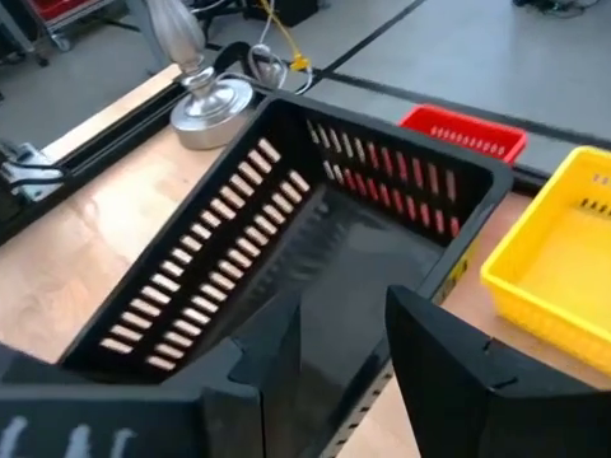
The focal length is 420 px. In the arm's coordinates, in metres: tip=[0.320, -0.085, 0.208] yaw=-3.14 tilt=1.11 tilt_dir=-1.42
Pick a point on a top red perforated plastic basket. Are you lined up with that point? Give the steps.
Top red perforated plastic basket: pixel (493, 139)
Going straight down, the gripper lands: below the picture
Offset right in the picture ≈ 0.120 m
Offset up in the picture ≈ 0.255 m
Picture right, in the arm's axes = (cos(yaw), sin(yaw)) = (cos(-3.14), sin(-3.14)) = (-1.000, -0.002)
Picture up, in the arm's axes = (-sin(yaw), cos(yaw)) = (0.002, -1.000)
Move = offset right * picture right + offset up * picture up = 0.120 * (-1.000, -0.002) + 0.255 * (0.002, -1.000) = (-0.119, -0.255) m
Goal = tip + move = (0.320, -0.085) + (-0.119, -0.255) = (0.201, -0.340) m
Distance to move = sqrt((-0.119)^2 + (-0.255)^2) = 0.281 m
Lined up (within 0.02 m)? 0.281 >= 0.02, so no
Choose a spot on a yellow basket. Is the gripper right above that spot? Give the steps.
Yellow basket: pixel (597, 265)
Going straight down, the gripper lands: below the picture
Offset right in the picture ≈ 0.166 m
Offset up in the picture ≈ 0.138 m
Picture right, in the arm's axes = (cos(yaw), sin(yaw)) = (cos(-3.14), sin(-3.14)) = (-1.000, -0.002)
Picture up, in the arm's axes = (-sin(yaw), cos(yaw)) = (0.002, -1.000)
Move = offset right * picture right + offset up * picture up = 0.166 * (-1.000, -0.002) + 0.138 * (0.002, -1.000) = (-0.166, -0.138) m
Goal = tip + move = (0.320, -0.085) + (-0.166, -0.138) = (0.154, -0.223) m
Distance to move = sqrt((-0.166)^2 + (-0.138)^2) = 0.216 m
Lined up (within 0.02 m)? 0.216 >= 0.02, so no
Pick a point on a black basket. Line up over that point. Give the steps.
Black basket: pixel (336, 209)
Going straight down, the gripper lands: below the picture
Offset right in the picture ≈ -0.007 m
Offset up in the picture ≈ 0.079 m
Picture right, in the arm's axes = (cos(yaw), sin(yaw)) = (cos(-3.14), sin(-3.14)) = (-1.000, -0.002)
Picture up, in the arm's axes = (-sin(yaw), cos(yaw)) = (0.002, -1.000)
Move = offset right * picture right + offset up * picture up = -0.007 * (-1.000, -0.002) + 0.079 * (0.002, -1.000) = (0.007, -0.079) m
Goal = tip + move = (0.320, -0.085) + (0.007, -0.079) = (0.327, -0.164) m
Distance to move = sqrt(0.007^2 + (-0.079)^2) = 0.079 m
Already lined up (within 0.02 m)? 0.079 >= 0.02, so no
